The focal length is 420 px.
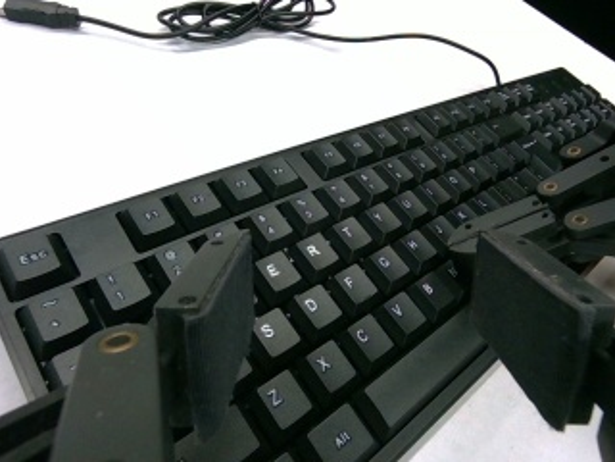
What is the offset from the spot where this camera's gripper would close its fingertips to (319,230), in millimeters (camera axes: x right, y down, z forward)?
(-10, -8, 62)

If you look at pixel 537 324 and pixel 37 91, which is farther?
pixel 37 91

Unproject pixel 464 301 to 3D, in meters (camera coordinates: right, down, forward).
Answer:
(0.067, 0.030, 0.173)

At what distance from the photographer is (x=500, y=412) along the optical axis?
0.533ft

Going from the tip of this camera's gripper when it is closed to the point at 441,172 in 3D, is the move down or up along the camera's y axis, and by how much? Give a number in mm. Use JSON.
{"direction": "up", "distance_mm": 39}

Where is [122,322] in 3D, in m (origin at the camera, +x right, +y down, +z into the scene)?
(-0.057, 0.028, 0.133)

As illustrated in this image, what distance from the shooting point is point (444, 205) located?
20.1cm

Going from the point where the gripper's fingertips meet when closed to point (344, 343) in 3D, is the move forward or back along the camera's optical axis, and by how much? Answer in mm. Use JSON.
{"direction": "forward", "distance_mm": 34}

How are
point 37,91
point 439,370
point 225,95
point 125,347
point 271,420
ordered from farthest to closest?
point 225,95
point 37,91
point 439,370
point 271,420
point 125,347

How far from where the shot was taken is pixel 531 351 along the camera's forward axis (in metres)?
0.08

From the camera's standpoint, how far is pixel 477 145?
23.8cm

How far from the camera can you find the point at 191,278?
0.263 feet

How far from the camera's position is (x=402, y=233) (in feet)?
0.61

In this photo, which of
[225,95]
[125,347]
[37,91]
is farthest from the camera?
[225,95]

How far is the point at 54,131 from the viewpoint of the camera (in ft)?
0.64

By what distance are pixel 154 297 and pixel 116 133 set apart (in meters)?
0.10

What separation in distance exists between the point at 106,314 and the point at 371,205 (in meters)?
0.12

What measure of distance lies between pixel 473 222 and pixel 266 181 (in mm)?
96

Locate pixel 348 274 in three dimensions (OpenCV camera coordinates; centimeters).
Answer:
(1.6, 1.7, 16.0)

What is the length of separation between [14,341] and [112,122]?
0.396 feet

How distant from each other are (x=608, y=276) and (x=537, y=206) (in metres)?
0.10

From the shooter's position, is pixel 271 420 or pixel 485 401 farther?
pixel 485 401

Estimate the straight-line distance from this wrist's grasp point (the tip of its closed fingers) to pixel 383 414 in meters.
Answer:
0.06

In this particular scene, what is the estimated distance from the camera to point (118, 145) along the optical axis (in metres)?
0.20

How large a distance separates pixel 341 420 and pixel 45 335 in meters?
0.09

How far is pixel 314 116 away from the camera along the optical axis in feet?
0.83

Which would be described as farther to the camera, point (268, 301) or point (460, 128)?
point (460, 128)
